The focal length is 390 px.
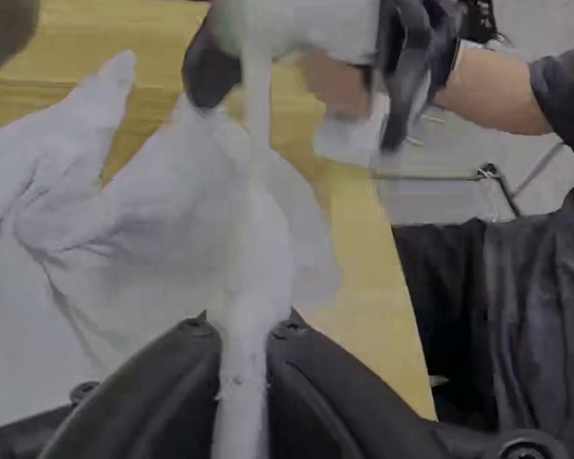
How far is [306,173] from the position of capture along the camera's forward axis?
0.428 meters

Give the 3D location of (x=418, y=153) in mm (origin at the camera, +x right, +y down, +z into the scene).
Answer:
(573, -307, 1586)

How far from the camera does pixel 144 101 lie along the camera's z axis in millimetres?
432

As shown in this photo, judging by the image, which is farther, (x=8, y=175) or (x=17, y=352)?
(x=8, y=175)

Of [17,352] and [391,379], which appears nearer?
[17,352]

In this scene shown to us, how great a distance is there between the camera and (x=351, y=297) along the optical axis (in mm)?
359

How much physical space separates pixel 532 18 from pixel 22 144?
479.9 cm

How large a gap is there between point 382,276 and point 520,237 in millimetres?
187

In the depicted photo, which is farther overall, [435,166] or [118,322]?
[435,166]

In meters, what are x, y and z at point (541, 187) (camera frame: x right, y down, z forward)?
(1.188, -0.129, 1.559)

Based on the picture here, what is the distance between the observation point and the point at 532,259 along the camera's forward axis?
14.88 inches

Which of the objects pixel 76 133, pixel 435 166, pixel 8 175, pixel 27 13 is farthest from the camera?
pixel 435 166

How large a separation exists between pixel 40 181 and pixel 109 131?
0.315 ft

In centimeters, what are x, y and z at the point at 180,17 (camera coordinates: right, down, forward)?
(-17.6, -34.5, 55.0)

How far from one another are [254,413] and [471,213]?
152.1 centimetres

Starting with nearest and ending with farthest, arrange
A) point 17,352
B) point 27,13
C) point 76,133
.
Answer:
point 17,352
point 76,133
point 27,13

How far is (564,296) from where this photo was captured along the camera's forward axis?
330 millimetres

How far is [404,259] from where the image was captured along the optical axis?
43.3 cm

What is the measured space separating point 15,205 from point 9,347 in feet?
0.454

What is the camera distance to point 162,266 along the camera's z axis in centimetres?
32.6

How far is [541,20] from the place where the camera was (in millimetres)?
3413

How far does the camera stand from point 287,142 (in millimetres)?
447

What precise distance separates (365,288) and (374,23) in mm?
254
